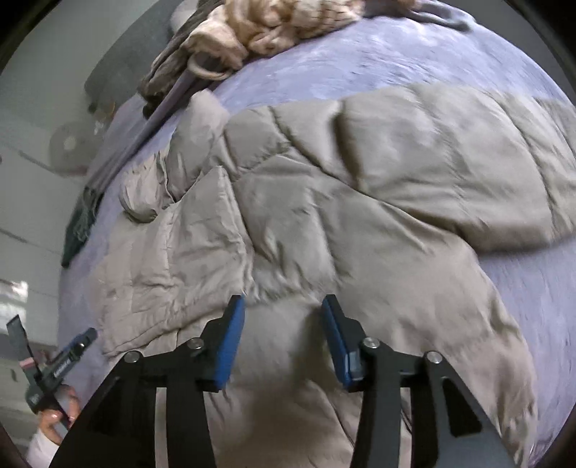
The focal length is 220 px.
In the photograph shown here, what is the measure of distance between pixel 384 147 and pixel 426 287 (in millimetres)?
94

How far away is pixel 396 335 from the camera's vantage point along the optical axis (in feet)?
0.322

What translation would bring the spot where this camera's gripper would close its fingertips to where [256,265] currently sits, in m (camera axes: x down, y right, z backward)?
(-0.021, -0.018, -0.017)

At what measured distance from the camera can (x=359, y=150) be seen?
0.444ft

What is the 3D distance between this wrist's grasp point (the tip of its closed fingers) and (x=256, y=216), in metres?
0.064

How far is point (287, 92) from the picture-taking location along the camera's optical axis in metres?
0.236

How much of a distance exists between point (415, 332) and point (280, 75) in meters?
0.347

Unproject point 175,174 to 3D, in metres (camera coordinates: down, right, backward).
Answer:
(-0.079, -0.122, -0.228)

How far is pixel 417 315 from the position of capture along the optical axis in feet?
0.319

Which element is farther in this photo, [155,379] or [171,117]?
[171,117]

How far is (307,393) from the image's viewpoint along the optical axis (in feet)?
0.330

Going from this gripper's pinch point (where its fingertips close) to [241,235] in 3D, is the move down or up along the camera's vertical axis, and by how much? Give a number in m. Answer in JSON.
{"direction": "up", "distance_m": 0.042}

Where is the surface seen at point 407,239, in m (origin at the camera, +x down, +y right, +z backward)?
(-0.002, 0.071, -0.112)

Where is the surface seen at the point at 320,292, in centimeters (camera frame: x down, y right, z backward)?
(2.8, 2.2, -12.3)

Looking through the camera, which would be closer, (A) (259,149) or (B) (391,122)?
(B) (391,122)

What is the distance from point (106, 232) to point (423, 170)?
0.589m

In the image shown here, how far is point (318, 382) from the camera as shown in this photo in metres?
0.101

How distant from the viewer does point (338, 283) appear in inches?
4.77

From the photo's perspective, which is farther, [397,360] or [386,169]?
[386,169]

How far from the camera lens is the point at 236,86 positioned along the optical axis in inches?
12.55

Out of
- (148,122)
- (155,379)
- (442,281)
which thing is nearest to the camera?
(155,379)

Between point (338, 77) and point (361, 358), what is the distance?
0.912 ft

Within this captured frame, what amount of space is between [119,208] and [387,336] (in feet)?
1.767

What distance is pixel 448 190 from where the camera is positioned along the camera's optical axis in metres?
0.106

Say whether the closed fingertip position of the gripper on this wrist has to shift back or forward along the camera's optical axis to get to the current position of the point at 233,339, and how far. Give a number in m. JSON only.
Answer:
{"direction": "back", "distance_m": 0.042}

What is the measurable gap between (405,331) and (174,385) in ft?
0.353

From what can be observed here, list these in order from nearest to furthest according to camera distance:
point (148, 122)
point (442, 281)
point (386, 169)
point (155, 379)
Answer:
point (155, 379) < point (442, 281) < point (386, 169) < point (148, 122)
